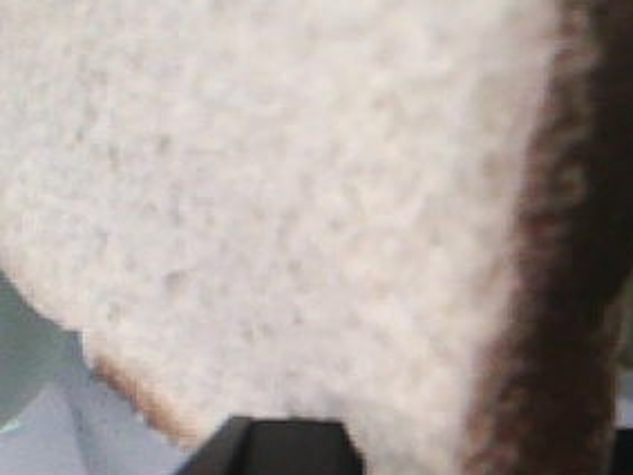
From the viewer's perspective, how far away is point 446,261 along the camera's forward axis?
0.09 m

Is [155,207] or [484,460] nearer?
[484,460]

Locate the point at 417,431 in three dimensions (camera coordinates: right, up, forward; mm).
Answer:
(9, -17, 98)

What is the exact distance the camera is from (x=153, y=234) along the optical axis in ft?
0.48

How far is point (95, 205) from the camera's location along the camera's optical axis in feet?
0.52

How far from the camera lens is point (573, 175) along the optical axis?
0.08 meters

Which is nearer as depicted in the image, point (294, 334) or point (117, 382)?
point (294, 334)

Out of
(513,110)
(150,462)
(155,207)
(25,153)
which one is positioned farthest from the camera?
(150,462)

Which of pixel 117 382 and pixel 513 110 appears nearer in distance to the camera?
pixel 513 110

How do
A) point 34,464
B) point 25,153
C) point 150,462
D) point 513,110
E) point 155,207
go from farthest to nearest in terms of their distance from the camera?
point 34,464 > point 150,462 > point 25,153 > point 155,207 > point 513,110

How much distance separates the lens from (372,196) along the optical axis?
0.10 m

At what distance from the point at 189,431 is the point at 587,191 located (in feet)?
0.30

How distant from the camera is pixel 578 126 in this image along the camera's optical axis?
3.01 inches

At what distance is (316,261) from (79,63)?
0.05 metres

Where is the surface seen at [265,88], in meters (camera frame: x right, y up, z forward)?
(-0.005, 0.015, 0.115)

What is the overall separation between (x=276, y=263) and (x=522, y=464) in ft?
0.14

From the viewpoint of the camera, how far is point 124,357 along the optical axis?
16.7 centimetres

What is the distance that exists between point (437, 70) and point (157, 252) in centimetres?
6.9

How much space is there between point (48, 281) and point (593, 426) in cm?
11.3

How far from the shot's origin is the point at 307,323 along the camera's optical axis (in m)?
0.12

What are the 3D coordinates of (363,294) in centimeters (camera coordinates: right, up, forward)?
(0.4, -0.5, 10.4)

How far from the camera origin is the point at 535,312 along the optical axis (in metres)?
0.08
